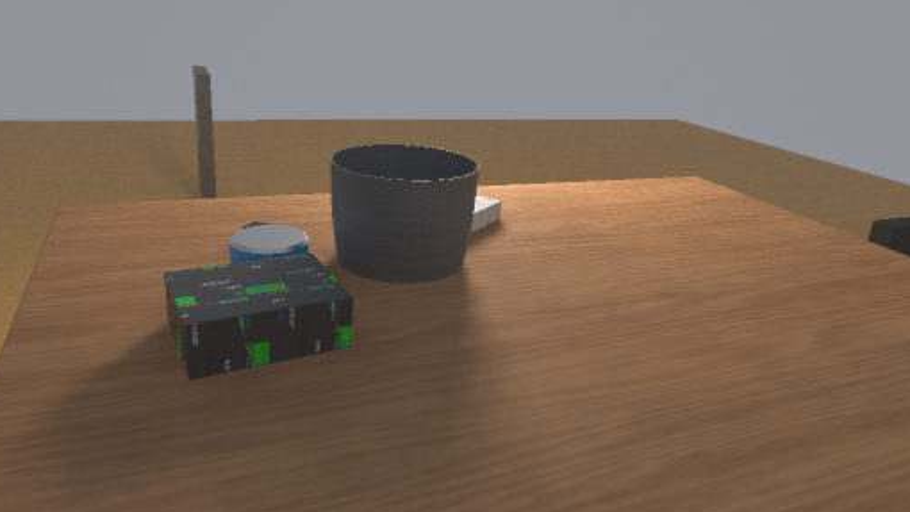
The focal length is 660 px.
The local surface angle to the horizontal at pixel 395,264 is 82 deg.
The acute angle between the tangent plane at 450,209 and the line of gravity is 2 deg.
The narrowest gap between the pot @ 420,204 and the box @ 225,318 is 6.8 cm.
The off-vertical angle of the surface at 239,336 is 0 deg.
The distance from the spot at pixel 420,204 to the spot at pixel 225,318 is 24.1 cm.
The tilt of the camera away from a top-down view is 68 deg.
